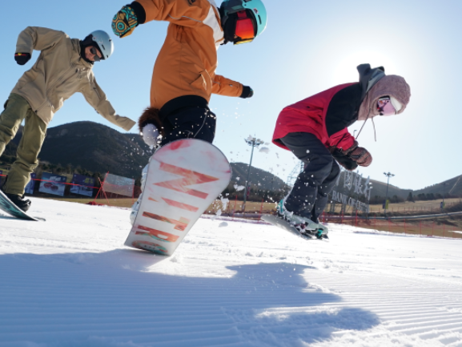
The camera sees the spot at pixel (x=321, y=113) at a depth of 3105mm.
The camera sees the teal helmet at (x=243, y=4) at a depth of 2667mm.
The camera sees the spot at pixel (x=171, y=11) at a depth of 2394mm.
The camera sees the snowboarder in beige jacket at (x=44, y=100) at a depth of 3249mm.
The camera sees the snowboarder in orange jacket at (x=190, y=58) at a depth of 2423mm.
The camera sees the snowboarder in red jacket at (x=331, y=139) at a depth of 3205mm.
